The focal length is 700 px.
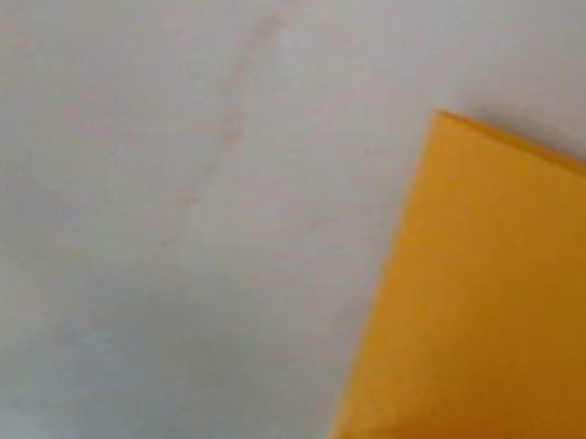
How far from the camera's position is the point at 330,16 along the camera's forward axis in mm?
106

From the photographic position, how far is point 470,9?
0.091 m

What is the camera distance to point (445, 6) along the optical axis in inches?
3.68

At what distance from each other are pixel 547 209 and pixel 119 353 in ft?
0.382

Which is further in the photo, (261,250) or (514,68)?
(261,250)

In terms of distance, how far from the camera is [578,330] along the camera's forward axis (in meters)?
0.084

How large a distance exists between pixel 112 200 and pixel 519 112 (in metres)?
0.094

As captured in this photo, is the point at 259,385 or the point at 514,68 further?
the point at 259,385

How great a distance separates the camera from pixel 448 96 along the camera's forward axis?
0.096 metres

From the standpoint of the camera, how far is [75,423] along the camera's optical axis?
194 mm

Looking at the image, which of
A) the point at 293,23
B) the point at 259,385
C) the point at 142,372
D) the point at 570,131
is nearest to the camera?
the point at 570,131

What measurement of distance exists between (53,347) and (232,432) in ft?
0.217

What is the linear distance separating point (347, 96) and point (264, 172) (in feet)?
0.076

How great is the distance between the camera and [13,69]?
6.55 inches

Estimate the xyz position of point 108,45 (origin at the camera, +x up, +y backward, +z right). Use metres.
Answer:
(0.034, -0.141, -0.036)

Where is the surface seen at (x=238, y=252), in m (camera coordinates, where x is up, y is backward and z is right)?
(-0.006, -0.133, -0.010)

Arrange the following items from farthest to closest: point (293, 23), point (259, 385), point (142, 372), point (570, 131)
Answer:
point (142, 372), point (259, 385), point (293, 23), point (570, 131)

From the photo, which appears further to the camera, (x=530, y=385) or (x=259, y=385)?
(x=259, y=385)

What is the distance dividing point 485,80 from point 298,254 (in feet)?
0.152

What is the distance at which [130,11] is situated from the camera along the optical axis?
0.135 m

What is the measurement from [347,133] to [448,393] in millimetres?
42

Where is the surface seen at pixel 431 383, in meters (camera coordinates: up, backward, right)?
(-0.024, -0.099, 0.020)

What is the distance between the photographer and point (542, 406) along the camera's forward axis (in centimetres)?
8.9
